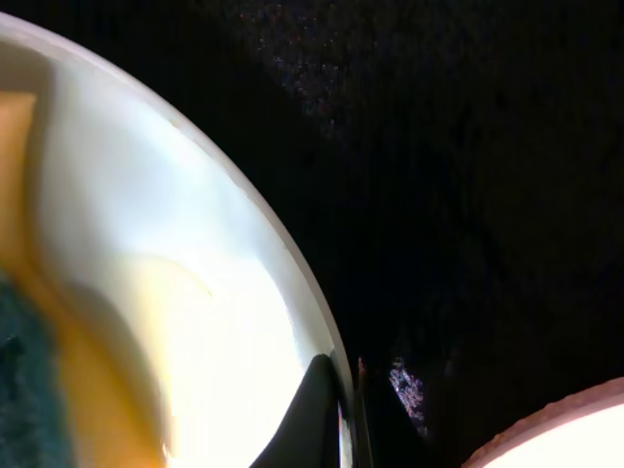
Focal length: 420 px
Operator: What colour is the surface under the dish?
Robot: Black
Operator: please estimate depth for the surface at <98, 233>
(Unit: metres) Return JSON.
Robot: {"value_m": 0.102}
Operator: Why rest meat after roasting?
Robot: Resting lets the meat hold on to more of its juices when it is cut.
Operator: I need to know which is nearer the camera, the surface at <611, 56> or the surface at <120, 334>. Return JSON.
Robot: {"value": "surface at <611, 56>"}
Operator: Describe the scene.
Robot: A large white dish with a curved rim fills the left side, with an orange and dark green item in it. Dark gripper tips meet its rim at the bottom, over a dark, lightly speckled surface. Part of another pale, rounded object shows at the bottom right.
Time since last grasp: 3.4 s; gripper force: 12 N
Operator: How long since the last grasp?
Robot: 3.4 s
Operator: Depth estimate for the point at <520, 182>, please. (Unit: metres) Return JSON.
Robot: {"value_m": 0.086}
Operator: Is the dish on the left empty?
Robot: No, something is in it
